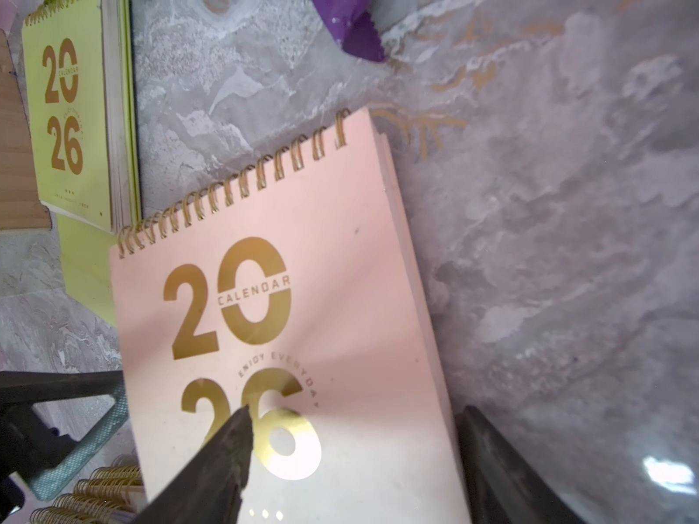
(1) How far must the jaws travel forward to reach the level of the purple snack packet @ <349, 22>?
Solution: 1.4 inches.
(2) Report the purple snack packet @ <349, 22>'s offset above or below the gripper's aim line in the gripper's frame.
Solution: Up by 4.2 inches.
